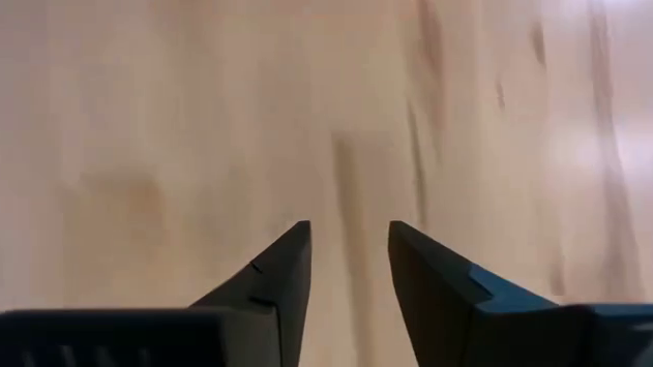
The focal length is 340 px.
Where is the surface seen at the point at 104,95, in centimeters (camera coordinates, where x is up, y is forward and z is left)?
(4.3, 16.3, 10.8)

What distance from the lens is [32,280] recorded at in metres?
0.157

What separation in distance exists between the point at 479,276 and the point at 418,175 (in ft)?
0.394

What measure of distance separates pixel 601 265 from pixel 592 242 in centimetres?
1.5

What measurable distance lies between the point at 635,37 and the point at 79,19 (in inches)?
12.55

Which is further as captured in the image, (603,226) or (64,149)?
(603,226)

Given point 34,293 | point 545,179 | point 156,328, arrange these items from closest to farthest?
point 156,328, point 34,293, point 545,179

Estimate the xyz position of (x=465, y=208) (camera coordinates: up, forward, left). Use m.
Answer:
(-0.014, 0.190, -0.079)

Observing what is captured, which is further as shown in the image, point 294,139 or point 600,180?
point 600,180

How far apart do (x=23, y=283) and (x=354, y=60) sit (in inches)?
7.68

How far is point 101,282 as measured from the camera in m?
0.161

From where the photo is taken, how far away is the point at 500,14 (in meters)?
0.196

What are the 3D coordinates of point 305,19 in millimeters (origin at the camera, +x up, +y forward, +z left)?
(88, 179, 11)

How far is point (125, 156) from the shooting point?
164 mm

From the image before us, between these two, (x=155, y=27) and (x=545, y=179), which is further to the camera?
(x=545, y=179)

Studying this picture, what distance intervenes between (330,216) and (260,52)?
3.68 inches

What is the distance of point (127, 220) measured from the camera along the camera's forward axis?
164 millimetres

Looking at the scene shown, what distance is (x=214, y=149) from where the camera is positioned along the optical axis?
17.1 centimetres

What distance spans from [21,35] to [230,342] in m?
0.201

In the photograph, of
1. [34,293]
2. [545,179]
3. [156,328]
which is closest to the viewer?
[156,328]

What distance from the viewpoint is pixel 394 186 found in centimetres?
18.5

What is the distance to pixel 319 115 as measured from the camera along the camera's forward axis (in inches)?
7.05

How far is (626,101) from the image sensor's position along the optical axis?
0.208m
